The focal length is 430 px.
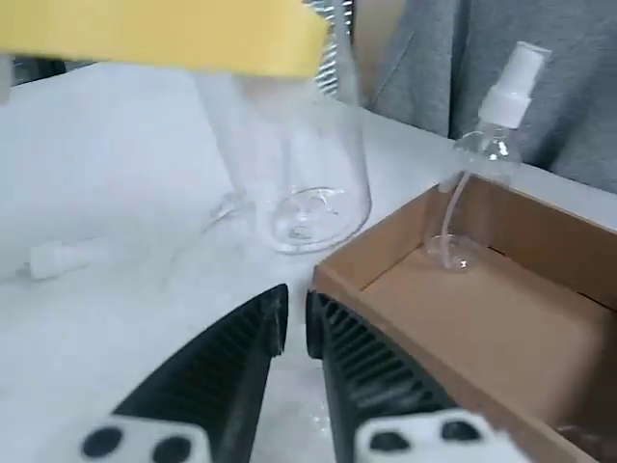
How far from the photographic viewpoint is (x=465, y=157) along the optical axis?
0.853 ft

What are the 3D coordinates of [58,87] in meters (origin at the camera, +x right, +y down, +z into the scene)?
(-0.305, -0.171, 0.516)

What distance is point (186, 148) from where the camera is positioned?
1.387 feet

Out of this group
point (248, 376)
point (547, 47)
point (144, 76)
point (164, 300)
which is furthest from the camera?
point (144, 76)

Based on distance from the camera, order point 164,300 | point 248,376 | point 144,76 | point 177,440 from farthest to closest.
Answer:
point 144,76
point 164,300
point 248,376
point 177,440

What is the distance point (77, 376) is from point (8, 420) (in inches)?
1.43

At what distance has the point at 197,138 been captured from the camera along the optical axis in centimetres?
43.6

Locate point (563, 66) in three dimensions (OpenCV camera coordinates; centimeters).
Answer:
(21.1, -14.1, 37.2)

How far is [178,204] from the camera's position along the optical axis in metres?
0.35

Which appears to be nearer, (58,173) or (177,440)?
(177,440)

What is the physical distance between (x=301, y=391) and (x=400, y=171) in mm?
235

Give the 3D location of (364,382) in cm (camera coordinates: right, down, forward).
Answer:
(1.0, 3.2, 9.2)

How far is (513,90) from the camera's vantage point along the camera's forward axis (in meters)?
0.23

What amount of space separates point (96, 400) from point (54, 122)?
13.39 inches

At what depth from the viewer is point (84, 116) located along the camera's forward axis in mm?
466

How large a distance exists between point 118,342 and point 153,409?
0.20 m

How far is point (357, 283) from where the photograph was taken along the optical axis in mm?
279

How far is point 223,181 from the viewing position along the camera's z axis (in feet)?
1.25

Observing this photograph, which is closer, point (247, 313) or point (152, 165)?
point (247, 313)

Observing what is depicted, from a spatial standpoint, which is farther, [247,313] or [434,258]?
[434,258]

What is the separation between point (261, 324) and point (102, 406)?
0.16 metres

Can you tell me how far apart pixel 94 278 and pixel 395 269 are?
0.671ft

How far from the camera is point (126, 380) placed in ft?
0.78
